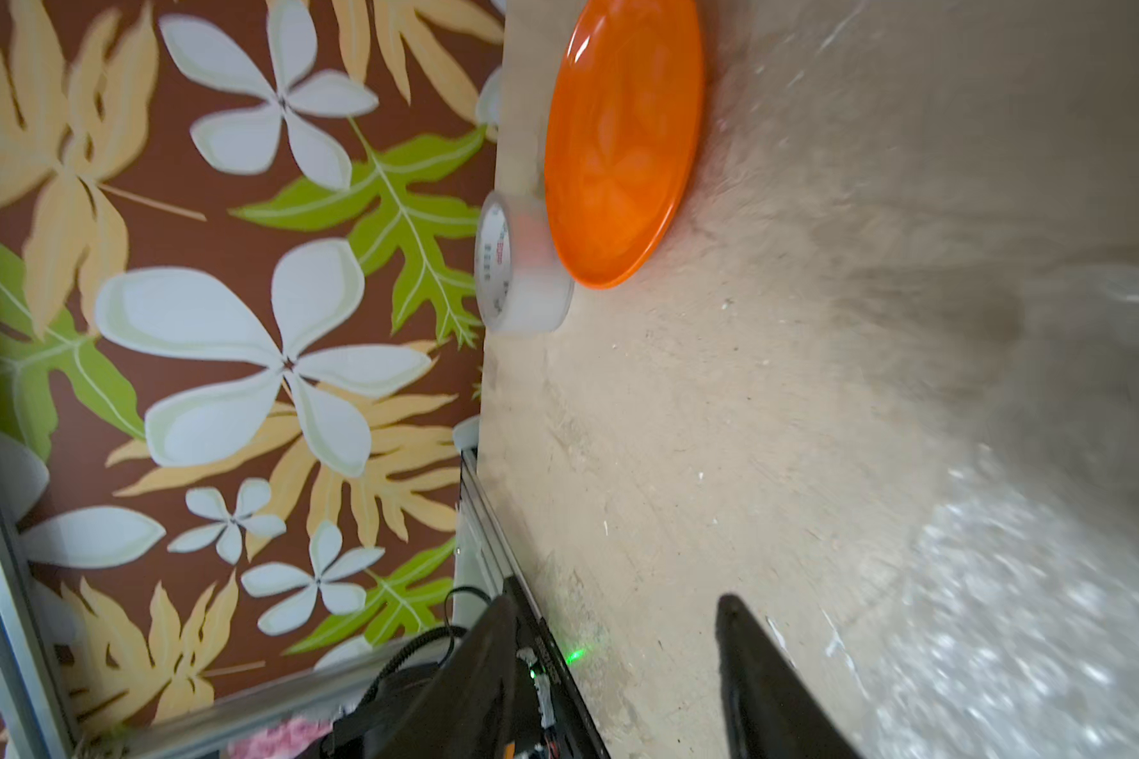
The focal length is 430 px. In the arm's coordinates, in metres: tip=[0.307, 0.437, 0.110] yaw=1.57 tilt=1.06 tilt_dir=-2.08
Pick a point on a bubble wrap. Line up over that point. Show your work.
Bubble wrap: pixel (1060, 643)
Spot straight below the gripper: (854, 530)
Error right in the picture ~ 0.050 m
Error up in the picture ~ -0.011 m
Picture right, in the arm's axes = (cos(yaw), sin(yaw)) = (cos(1.57), sin(1.57)) = (0.001, 1.000)
Picture up, in the arm's axes = (-sin(yaw), cos(yaw)) = (-1.000, 0.001)
Move = error right * picture right + error up * picture up = 0.050 * (0.001, 1.000) + (-0.011) * (-1.000, 0.001) = (0.011, 0.050) m
New position = tip + move = (0.307, 0.437) + (0.011, 0.050) = (0.318, 0.487) m
Length of the move = sqrt(0.011**2 + 0.050**2) = 0.051 m
Lined up before the move (within 0.02 m)? 0.051 >= 0.02, so no
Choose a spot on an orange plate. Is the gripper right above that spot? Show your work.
Orange plate: pixel (629, 89)
Spot straight below the gripper: (854, 530)
Error right in the picture ~ -0.108 m
Error up in the picture ~ 0.186 m
Picture right, in the arm's axes = (cos(yaw), sin(yaw)) = (cos(1.57), sin(1.57)) = (0.001, 1.000)
Picture up, in the arm's axes = (-sin(yaw), cos(yaw)) = (-1.000, 0.001)
Move = error right * picture right + error up * picture up = -0.108 * (0.001, 1.000) + 0.186 * (-1.000, 0.001) = (-0.186, -0.108) m
New position = tip + move = (0.307, 0.437) + (-0.186, -0.108) = (0.121, 0.329) m
Length of the move = sqrt((-0.186)**2 + (-0.108)**2) = 0.215 m
Lined up (within 0.02 m)? 0.215 >= 0.02, so no
